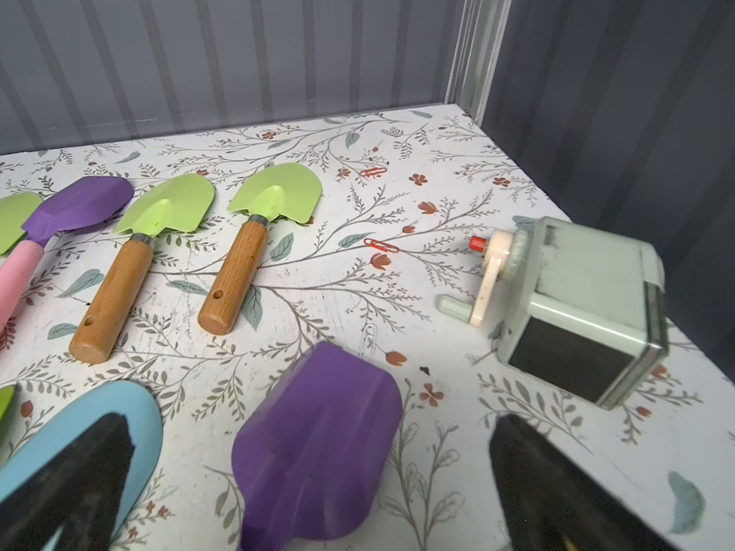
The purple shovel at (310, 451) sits 3.2 in from the gripper's fingertips.
